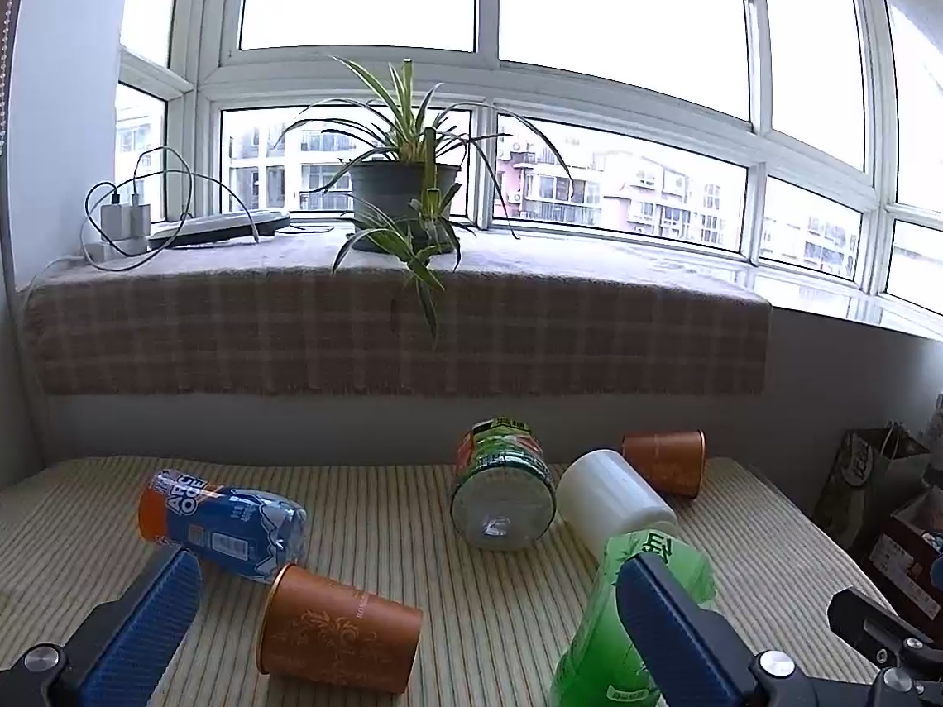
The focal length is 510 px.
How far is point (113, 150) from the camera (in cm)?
64.2
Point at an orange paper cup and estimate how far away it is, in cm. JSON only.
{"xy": [326, 631], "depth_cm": 25.1}
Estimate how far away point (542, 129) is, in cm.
114.9
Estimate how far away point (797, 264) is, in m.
1.338
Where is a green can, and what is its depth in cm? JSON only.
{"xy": [500, 508], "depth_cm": 38.3}
